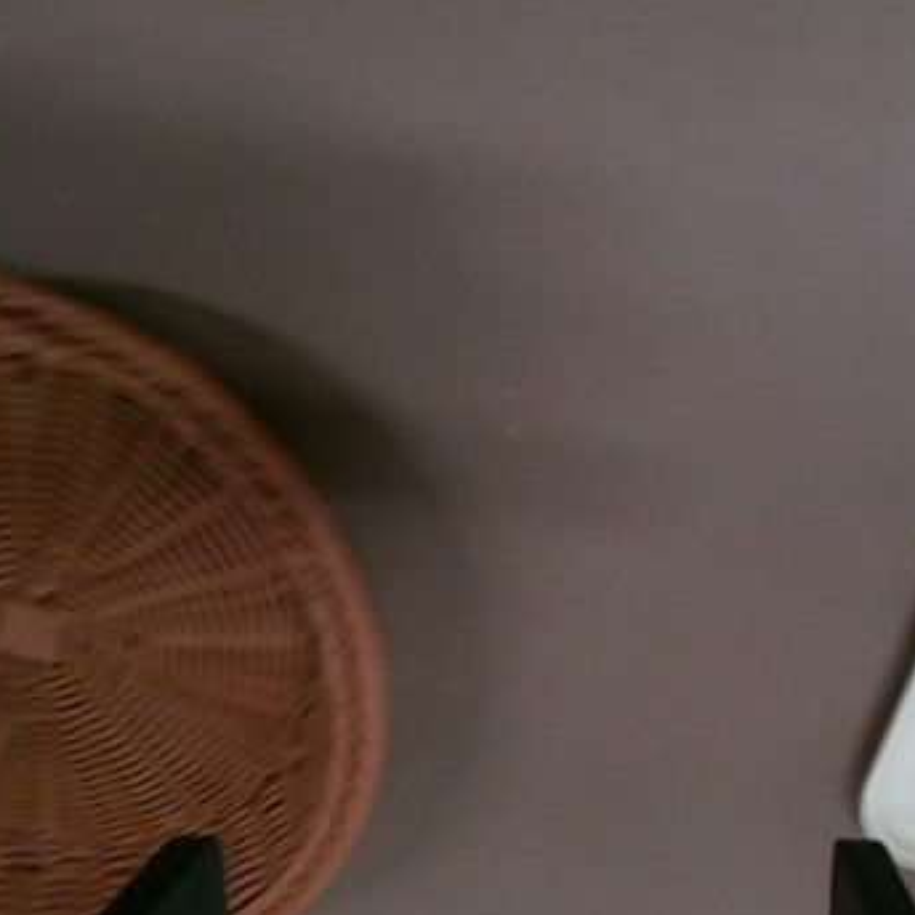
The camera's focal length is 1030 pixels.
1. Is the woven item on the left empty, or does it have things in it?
It looks empty
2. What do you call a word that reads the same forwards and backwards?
A palindrome
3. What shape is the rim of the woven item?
Its rim is round, with part of it cut off by the edge of the photo.
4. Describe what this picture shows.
A reddish-brown wicker basket sits on a plain greyish-brown surface, with part of a white object at the right edge and dark gripper tips at the bottom.
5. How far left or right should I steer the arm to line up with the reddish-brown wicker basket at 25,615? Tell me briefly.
Approximately 0.222 m to the left.
